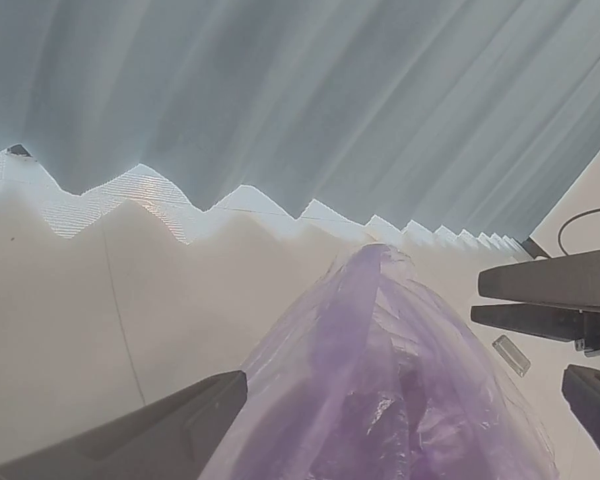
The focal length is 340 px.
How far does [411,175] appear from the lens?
83.4cm

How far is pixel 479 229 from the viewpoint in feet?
4.429

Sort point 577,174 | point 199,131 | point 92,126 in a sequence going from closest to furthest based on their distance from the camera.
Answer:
point 92,126, point 199,131, point 577,174

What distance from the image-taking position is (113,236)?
0.481 meters

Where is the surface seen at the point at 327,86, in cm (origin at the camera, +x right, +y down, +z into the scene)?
(3.9, -27.3, 57.7)

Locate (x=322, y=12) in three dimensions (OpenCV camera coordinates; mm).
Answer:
(16, -307, 411)

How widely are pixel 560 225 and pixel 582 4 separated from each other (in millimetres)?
1602

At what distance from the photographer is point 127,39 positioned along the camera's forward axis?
0.354 m

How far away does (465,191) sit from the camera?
1.039m

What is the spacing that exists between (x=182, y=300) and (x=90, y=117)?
10.20 inches

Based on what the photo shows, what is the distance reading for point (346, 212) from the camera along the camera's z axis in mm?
851

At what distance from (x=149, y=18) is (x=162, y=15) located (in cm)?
1.7

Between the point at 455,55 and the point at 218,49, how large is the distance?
47.8 cm

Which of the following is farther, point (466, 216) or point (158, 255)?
point (466, 216)

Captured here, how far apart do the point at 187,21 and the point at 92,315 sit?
0.358 metres

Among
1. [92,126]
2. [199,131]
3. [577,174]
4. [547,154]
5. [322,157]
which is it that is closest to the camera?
[92,126]

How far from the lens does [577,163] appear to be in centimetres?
145.7

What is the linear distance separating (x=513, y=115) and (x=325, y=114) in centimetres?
63.5

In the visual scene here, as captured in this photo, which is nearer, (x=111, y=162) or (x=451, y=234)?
(x=111, y=162)

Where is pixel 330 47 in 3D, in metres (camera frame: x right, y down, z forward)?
(0.036, -0.305, 0.497)

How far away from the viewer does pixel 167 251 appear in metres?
0.519

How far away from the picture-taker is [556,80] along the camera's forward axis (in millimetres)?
797

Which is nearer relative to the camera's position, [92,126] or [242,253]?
[92,126]
